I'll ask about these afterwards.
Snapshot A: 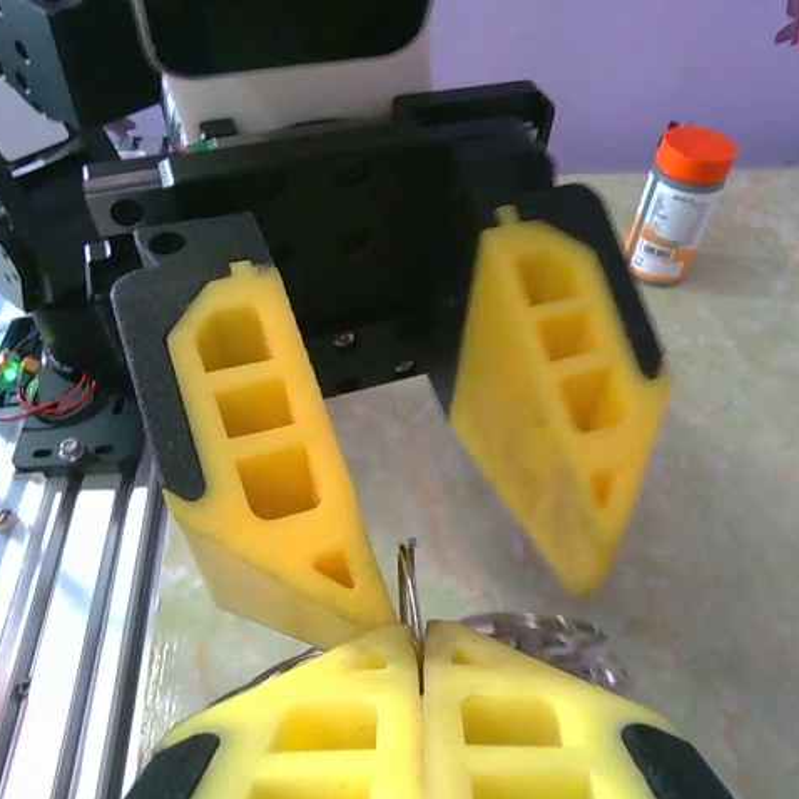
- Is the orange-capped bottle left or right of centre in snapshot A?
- right
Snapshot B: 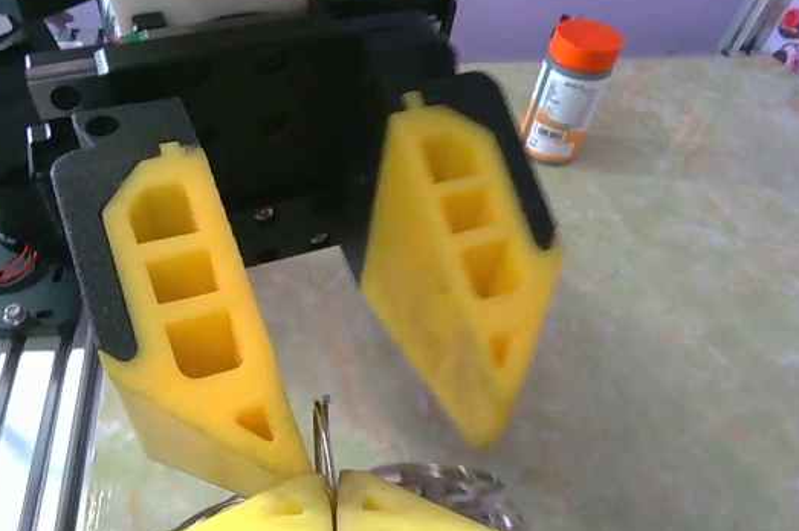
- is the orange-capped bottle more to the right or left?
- right
